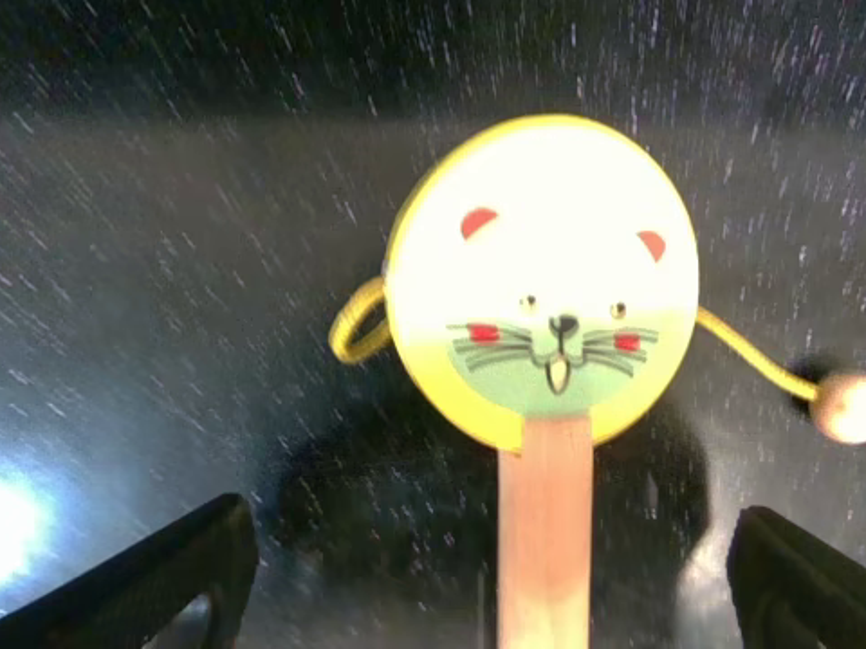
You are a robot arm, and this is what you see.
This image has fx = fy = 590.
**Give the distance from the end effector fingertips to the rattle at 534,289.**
about 43 millimeters

